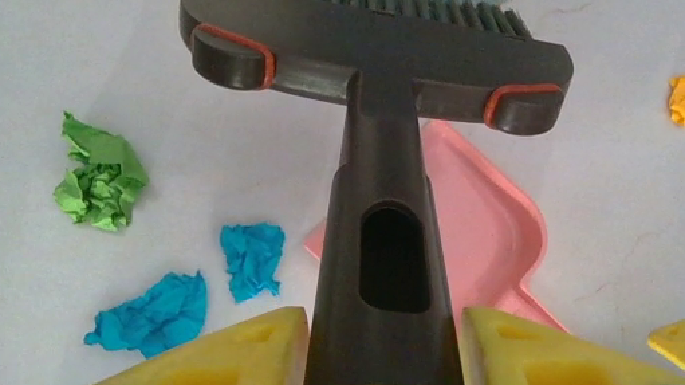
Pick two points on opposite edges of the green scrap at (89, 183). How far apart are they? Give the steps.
Actual size ≈ 5.8 cm
Edge pixels: (73, 220), (112, 134)
Size in the image = √((112 − 73)² + (220 − 134)²) = 94 px
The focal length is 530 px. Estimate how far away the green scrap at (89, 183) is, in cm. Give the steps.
Distance = focal length × actual size / size in the image = 530 × 5.8 / 94 = 32.7 cm
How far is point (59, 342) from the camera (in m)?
0.303
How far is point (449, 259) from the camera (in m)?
0.377
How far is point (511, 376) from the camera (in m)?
0.068
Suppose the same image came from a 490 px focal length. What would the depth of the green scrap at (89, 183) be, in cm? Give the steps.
Distance = focal length × actual size / size in the image = 490 × 5.8 / 94 = 30.2 cm
